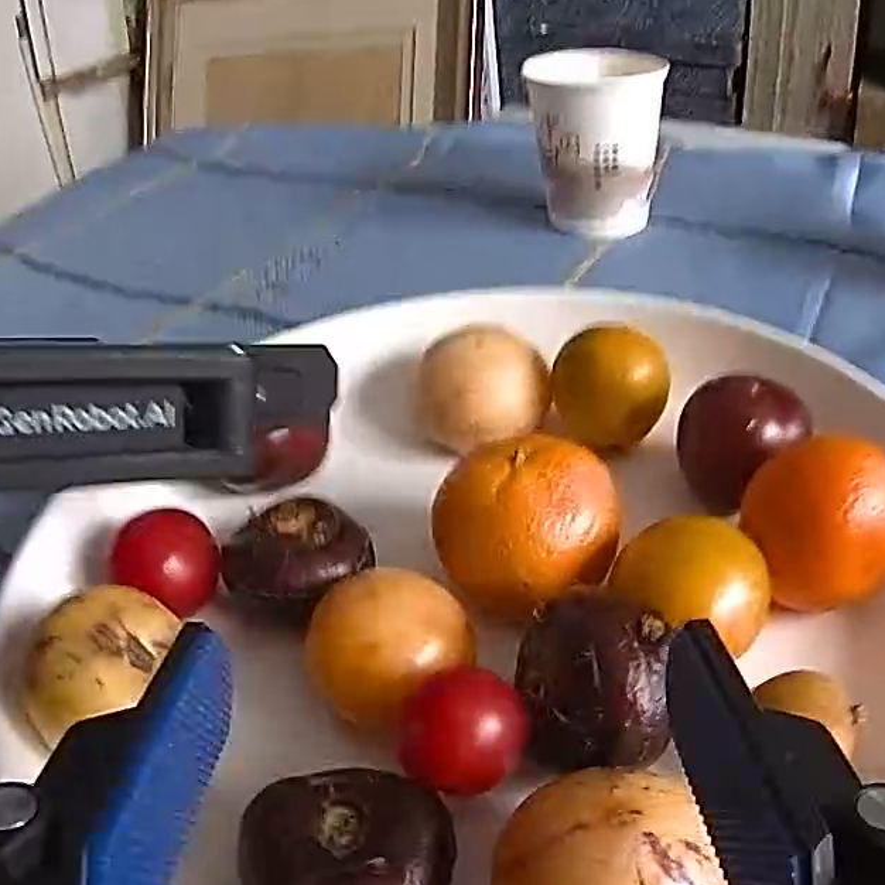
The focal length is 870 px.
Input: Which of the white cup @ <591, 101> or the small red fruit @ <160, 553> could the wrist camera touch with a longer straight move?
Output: The white cup.
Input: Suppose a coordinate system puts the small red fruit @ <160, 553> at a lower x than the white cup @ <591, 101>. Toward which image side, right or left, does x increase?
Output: Right.
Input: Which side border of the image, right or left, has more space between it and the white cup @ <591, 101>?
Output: Left.
